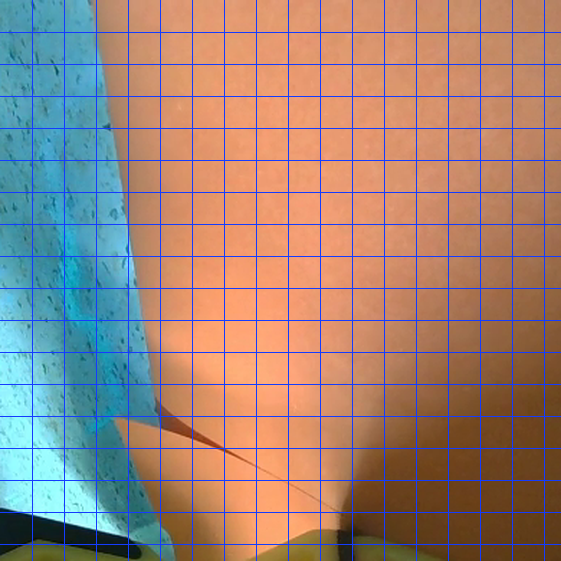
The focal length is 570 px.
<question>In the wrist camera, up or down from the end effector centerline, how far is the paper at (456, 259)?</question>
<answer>up: 54 millimetres</answer>
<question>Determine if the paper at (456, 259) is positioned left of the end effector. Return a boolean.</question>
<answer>false</answer>
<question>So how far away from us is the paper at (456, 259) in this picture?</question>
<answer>61 millimetres</answer>
